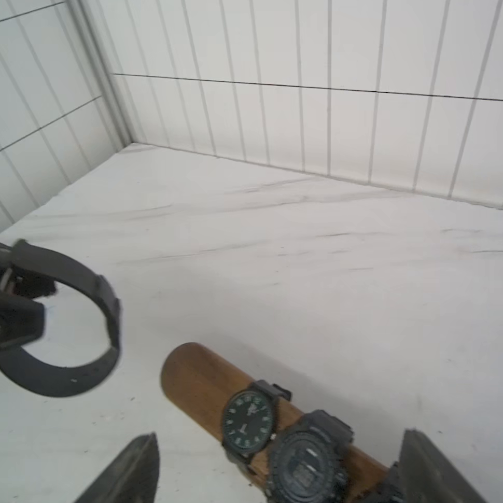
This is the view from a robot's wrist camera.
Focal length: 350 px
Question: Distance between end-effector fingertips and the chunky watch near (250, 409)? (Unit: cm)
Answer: Approx. 17.4 cm.

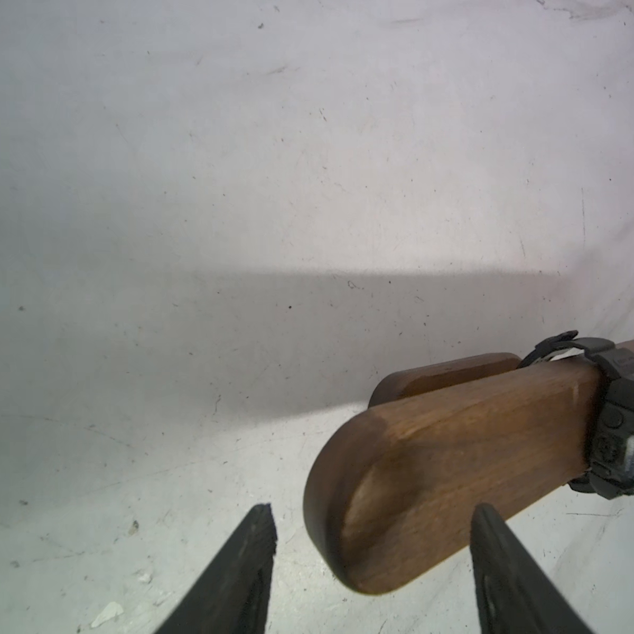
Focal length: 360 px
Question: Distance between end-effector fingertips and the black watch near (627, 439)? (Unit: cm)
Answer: Approx. 12.4 cm.

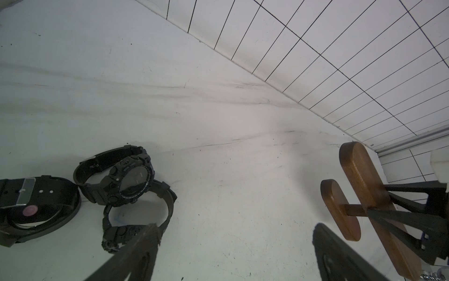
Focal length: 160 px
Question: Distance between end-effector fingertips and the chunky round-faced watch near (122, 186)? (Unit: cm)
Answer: Approx. 13.6 cm.

